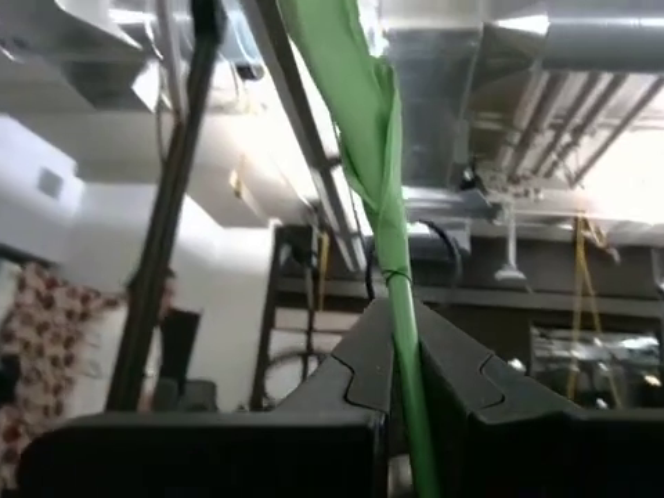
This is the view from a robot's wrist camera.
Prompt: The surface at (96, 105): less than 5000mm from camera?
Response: Yes.

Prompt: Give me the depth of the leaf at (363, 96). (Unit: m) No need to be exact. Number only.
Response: 0.10

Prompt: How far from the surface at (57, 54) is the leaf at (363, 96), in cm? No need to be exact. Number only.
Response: 294

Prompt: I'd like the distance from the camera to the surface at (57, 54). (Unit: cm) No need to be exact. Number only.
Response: 245

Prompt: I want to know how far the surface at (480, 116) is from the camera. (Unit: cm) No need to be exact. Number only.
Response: 298

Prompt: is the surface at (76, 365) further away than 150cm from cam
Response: Yes.

